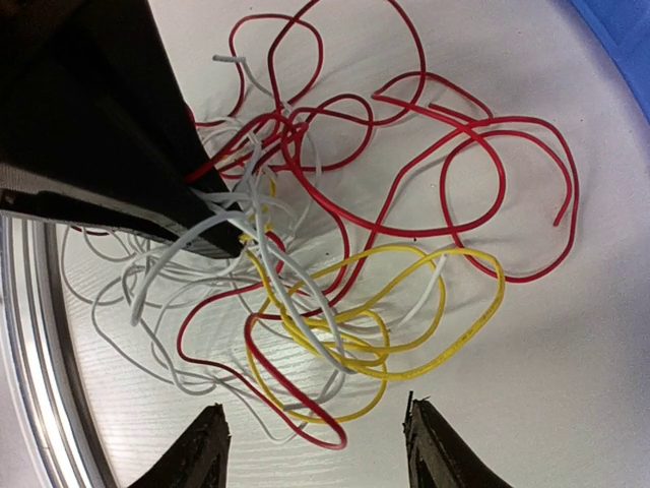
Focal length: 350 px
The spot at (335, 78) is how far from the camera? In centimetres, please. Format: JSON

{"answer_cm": 14.3}

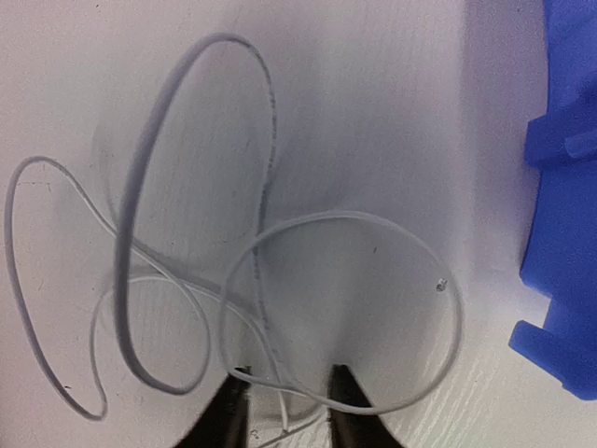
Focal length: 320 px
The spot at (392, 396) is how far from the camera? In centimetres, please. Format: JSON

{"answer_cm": 9.3}

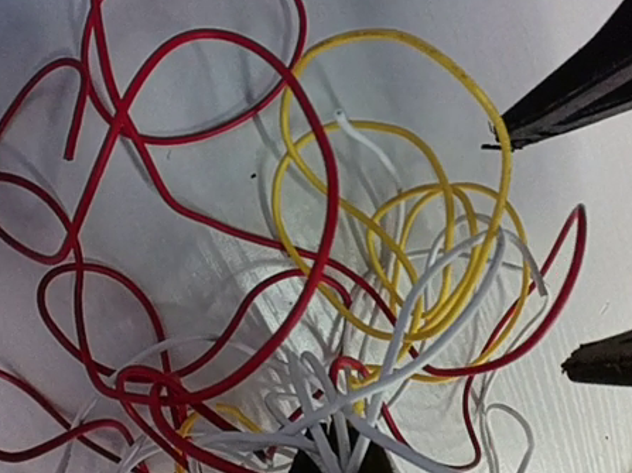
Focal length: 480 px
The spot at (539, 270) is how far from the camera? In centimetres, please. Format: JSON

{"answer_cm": 15.2}

